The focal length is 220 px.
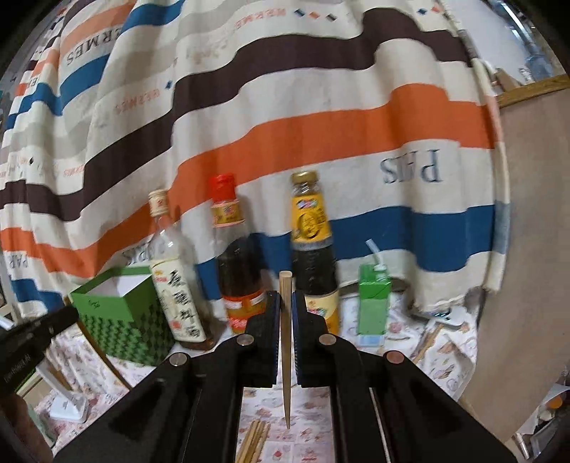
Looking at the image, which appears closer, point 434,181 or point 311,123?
point 434,181

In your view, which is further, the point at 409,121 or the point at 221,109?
the point at 221,109

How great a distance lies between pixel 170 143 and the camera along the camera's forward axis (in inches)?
12.22

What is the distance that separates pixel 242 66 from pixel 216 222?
22.0 cm

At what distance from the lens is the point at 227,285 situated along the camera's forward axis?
281mm

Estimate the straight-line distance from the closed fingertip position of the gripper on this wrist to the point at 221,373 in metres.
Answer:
0.074

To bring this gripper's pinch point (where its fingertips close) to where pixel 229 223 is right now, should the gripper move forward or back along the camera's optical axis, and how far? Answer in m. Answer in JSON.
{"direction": "forward", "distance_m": 0.139}

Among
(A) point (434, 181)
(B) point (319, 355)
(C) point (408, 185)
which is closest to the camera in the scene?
(B) point (319, 355)

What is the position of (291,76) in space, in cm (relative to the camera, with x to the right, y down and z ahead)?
(0.8, -20.5, 21.7)

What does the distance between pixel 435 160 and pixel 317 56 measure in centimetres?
20.1

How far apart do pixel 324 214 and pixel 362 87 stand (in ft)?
0.638

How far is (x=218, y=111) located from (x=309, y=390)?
0.445 m

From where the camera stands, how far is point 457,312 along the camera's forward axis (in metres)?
0.265

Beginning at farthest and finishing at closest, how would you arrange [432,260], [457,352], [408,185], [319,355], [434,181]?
[457,352] > [408,185] > [432,260] > [434,181] > [319,355]

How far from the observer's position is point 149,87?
257mm

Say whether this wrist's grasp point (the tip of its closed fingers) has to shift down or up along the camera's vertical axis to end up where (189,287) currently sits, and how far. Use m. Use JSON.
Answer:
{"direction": "down", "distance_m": 0.032}

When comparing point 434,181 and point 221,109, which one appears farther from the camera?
point 221,109

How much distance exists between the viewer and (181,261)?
0.276 metres

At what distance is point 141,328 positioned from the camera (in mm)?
251

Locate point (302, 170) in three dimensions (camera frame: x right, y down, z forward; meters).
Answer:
(0.021, -0.086, 0.261)

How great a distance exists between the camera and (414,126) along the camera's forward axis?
0.582 feet

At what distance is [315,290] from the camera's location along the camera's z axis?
0.854ft

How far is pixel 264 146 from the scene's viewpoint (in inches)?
9.86

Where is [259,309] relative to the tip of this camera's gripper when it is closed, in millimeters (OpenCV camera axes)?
(-37, 60, 166)

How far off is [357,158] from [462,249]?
0.579 feet

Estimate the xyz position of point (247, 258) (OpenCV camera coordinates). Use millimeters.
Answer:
(-49, 24, 284)

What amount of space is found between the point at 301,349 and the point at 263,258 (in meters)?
0.257
